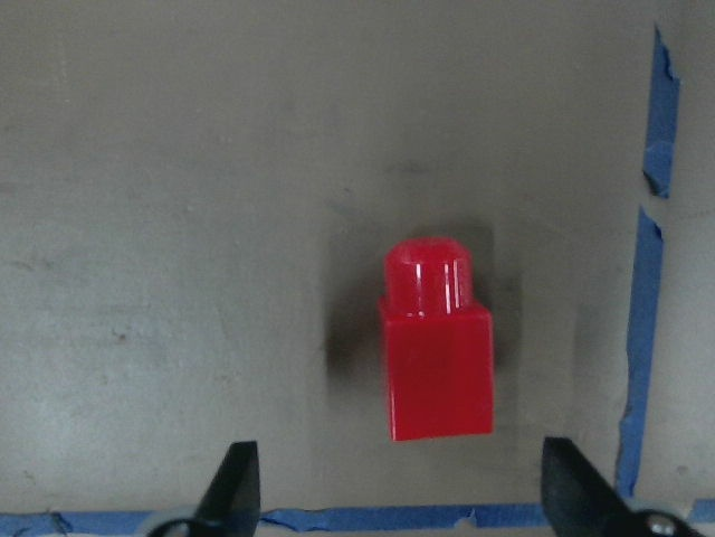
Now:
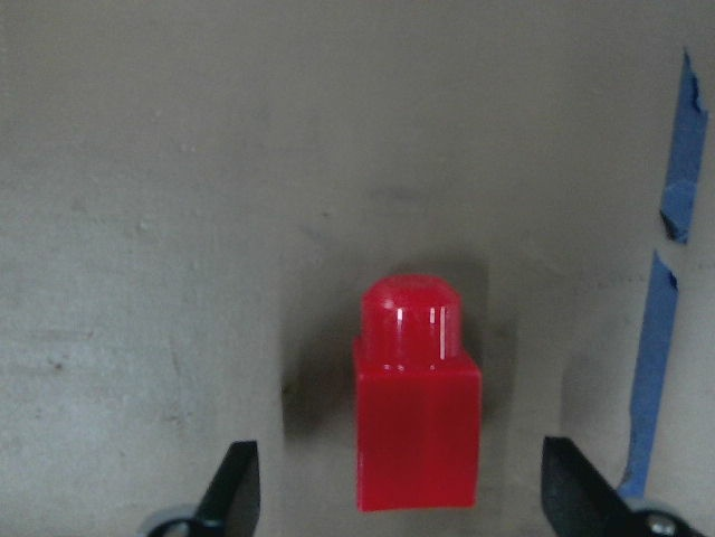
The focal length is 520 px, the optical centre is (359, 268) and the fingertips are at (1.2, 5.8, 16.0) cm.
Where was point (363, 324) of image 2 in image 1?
[386, 279]
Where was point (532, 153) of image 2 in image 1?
[526, 126]
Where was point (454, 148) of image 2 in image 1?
[456, 125]
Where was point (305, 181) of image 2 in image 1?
[328, 162]
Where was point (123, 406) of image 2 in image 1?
[179, 369]
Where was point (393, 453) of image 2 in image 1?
[419, 388]
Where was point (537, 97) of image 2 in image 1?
[528, 76]
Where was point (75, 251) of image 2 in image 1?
[132, 234]
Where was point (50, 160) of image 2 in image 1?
[108, 156]
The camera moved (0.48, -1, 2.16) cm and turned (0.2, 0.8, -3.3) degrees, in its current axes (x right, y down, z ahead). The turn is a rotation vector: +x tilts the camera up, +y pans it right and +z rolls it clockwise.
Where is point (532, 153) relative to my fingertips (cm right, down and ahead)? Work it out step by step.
Same point in image 1: (526, 126)
Lens distortion: small
Corrected for the turn = (526, 126) rotated by (-0.2, -0.8, 3.3) degrees = (526, 138)
Parallax in y = 138 - 153 = -15 px
Pixels from centre = 138 - 268 = -130 px
Depth = (focal length · move down - pixels from centre · move ahead) / parallax = (520 · (-1) - (-130) · 2.16) / (-15) = (-520 - (-280.8)) / (-15) = -239.2 / (-15) = 15.9 cm
Right of the camera = (x - centre x) · depth / focal length = (532 - 359) · 15.9 / 520 = 5.3 cm
Down from the camera = (y - centre y) · depth / focal length = (153 - 268) · 15.9 / 520 = -3.5 cm
Offset = (right, down, depth) - fingertips = (5.3, -3.5, 15.9) - (1.2, 5.8, 16.0) = (4.1, -9.3, -0.1) cm
Would the fingertips close on that exact spot? no
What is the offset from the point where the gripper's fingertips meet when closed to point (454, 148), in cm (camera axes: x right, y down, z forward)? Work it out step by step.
Same point in image 1: (456, 125)
Lens distortion: small
Corrected for the turn = (456, 125) rotated by (-0.2, -0.8, 3.3) degrees = (456, 133)
Parallax in y = 133 - 148 = -15 px
Pixels from centre = 133 - 268 = -135 px
Depth = (focal length · move down - pixels from centre · move ahead) / parallax = (520 · (-1) - (-135) · 2.16) / (-15) = (-520 - (-291.6)) / (-15) = -228.4 / (-15) = 15.2 cm
Right of the camera = (x - centre x) · depth / focal length = (454 - 359) · 15.2 / 520 = 2.8 cm
Down from the camera = (y - centre y) · depth / focal length = (148 - 268) · 15.2 / 520 = -3.5 cm
Offset = (right, down, depth) - fingertips = (2.8, -3.5, 15.2) - (1.2, 5.8, 16.0) = (1.6, -9.3, -0.8) cm
Would the fingertips close on that exact spot? no
